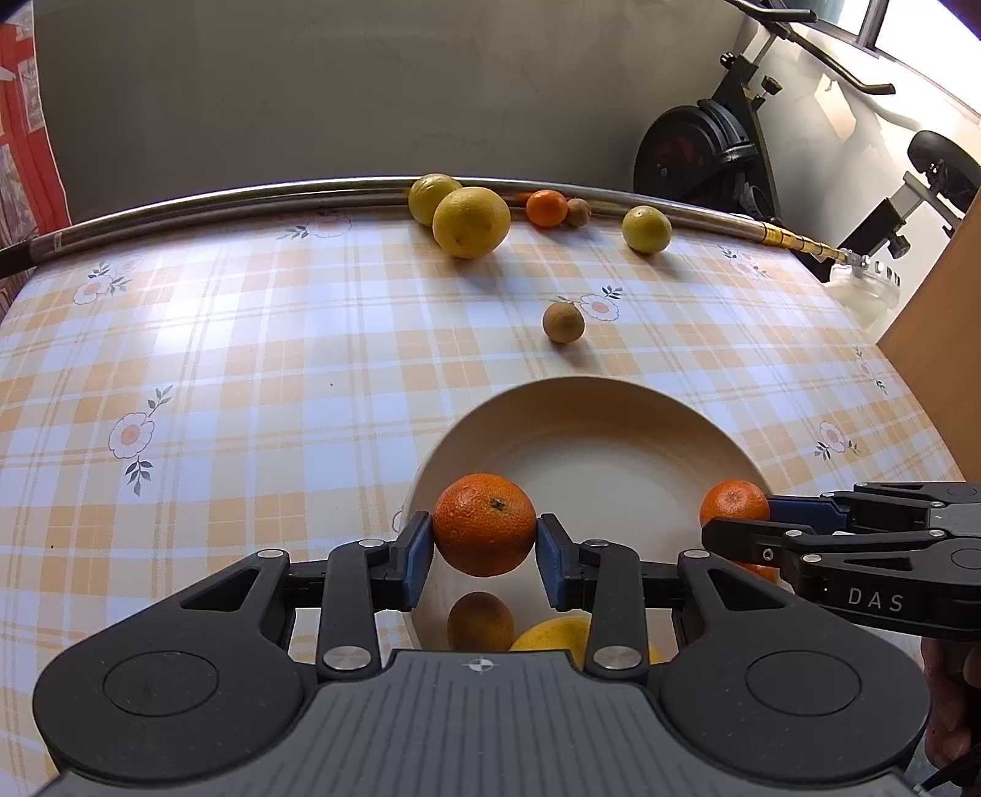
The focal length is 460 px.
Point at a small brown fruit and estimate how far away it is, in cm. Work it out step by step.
Location: (563, 325)
Endpoints: (542, 322), (584, 322)
Apparent size = 584 - 542 = 42 px
Real size ≈ 2.7 cm
Depth = focal length × real size / apparent size = 460 × 2.7 / 42 = 29.6 cm
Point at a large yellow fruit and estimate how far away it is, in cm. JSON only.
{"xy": [471, 219], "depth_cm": 30.2}
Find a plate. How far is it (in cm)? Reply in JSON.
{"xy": [618, 458], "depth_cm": 24.0}
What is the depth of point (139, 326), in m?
0.248
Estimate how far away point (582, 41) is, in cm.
101.3
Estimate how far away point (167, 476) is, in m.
0.192
